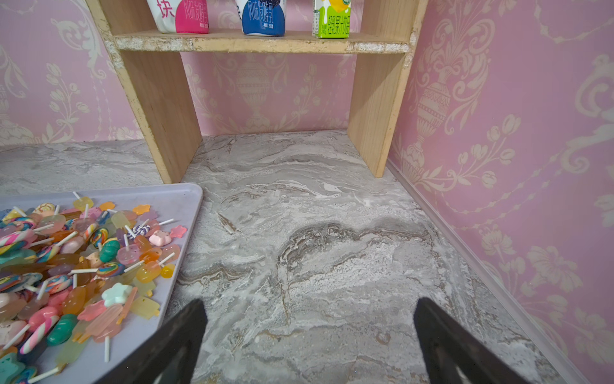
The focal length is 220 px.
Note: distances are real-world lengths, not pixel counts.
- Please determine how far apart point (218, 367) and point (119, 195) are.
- Just about 31.9 centimetres.
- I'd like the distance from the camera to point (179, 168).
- 39.8 centimetres.
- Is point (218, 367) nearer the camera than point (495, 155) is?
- Yes.
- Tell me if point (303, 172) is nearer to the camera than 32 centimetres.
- No.
